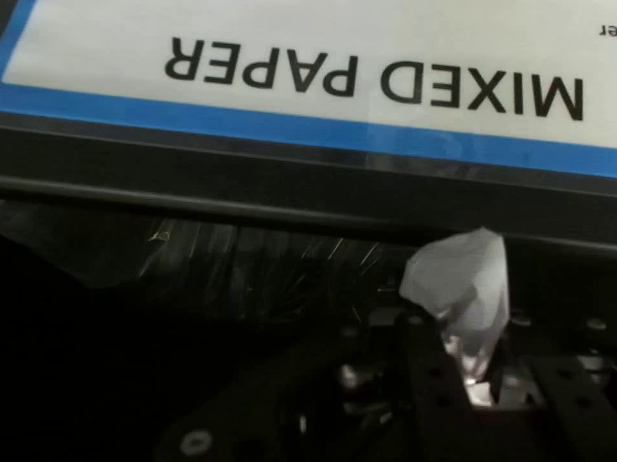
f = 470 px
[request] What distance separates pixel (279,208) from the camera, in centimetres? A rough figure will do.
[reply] Looks like 15 centimetres.
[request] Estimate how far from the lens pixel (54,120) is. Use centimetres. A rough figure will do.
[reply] Close to 17 centimetres.
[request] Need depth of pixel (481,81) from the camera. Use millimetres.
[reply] 163 millimetres or so.
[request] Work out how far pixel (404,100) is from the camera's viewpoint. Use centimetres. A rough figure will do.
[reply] About 16 centimetres from the camera.
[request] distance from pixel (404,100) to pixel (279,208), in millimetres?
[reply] ~58 millimetres
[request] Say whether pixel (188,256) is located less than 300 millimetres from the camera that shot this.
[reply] Nope.
